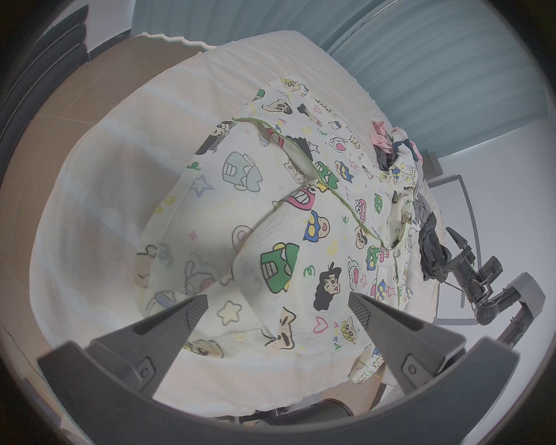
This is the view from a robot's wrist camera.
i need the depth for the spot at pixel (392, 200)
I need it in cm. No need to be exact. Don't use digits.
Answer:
thirty-seven centimetres
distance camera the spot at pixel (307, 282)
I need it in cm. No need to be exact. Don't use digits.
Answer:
seventeen centimetres
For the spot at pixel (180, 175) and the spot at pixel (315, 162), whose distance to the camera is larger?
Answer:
the spot at pixel (315, 162)
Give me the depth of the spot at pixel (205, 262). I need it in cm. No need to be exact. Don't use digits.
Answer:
twelve centimetres
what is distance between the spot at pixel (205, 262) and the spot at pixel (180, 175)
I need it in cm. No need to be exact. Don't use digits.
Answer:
eight centimetres
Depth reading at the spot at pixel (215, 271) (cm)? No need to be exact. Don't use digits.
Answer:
twelve centimetres
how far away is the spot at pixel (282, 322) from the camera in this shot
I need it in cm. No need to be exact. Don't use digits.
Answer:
fourteen centimetres
